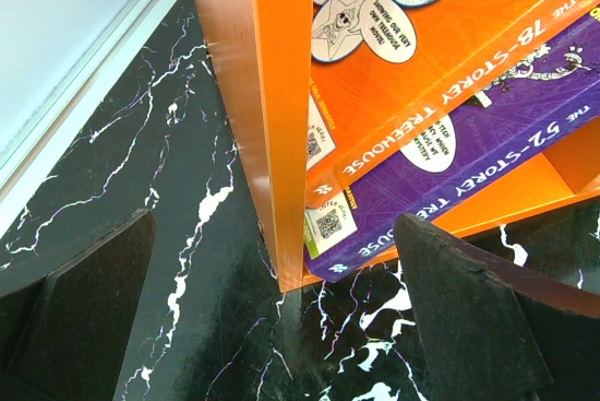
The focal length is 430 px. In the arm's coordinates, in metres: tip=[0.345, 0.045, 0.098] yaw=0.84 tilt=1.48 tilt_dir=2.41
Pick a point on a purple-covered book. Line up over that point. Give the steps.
Purple-covered book: at (567, 82)
Going straight down, the gripper lands at: (274, 228)
Gap right in the image ≈ 0.106 m
Gap up in the image ≈ 0.042 m
Image right, in the arm's axes = (cos(yaw), sin(yaw)) = (cos(0.84), sin(0.84)) = (0.667, 0.745)
Image up, in the arm's axes = (-sin(yaw), cos(yaw)) = (-0.745, 0.667)
Move = gap right × image right + gap up × image up = 0.106 × (0.667, 0.745) + 0.042 × (-0.745, 0.667) = (0.039, 0.107) m
New position = tip + move = (0.345, 0.045) + (0.039, 0.107) = (0.384, 0.152) m
Length of the move = √(0.039² + 0.107²) = 0.114 m
Lined up before the move (within 0.02 m)? 0.114 ≥ 0.02, so no
